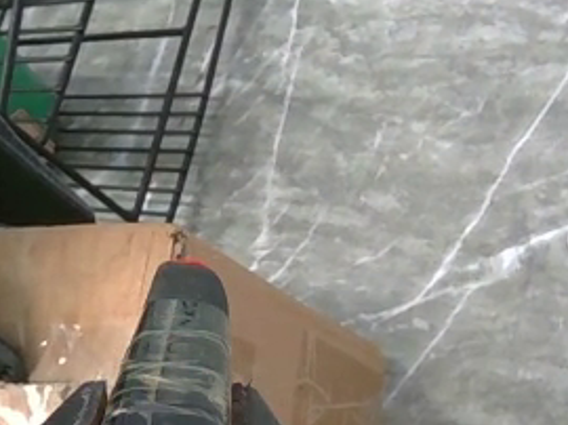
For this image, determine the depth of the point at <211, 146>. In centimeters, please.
53.9
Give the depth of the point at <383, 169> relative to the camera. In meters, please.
0.487
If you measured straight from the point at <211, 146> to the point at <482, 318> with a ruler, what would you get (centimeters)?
20.7
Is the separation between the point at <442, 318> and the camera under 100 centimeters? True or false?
true
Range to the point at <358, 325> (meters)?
0.453
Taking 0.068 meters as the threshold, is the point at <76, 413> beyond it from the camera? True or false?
true
